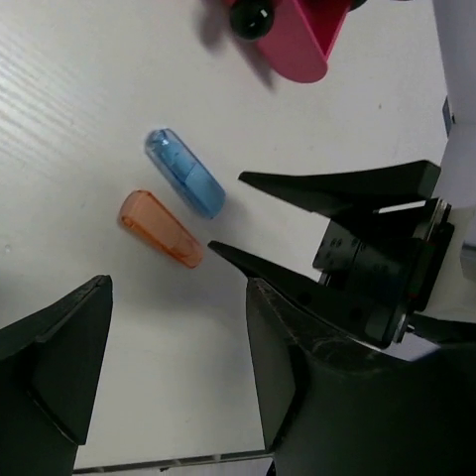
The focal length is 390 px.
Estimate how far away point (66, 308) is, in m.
0.107
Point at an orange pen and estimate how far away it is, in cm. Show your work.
Position in the image: (145, 215)
Opposite edges: (149, 243), (175, 218)
Span in the image = sqrt((175 - 149)^2 + (243 - 218)^2) = 36 px
Actual span ≈ 2.6 cm
Depth = focal length * actual span / span in the image = 390 * 2.6 / 36 = 28.2 cm
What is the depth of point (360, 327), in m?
0.198
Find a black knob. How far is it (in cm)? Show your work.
Position in the image: (251, 15)
Opposite edges: (230, 20), (273, 20)
Span in the image = 273 - 230 = 43 px
Actual span ≈ 3.0 cm
Depth = focal length * actual span / span in the image = 390 * 3.0 / 43 = 27.2 cm
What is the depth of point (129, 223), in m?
0.257
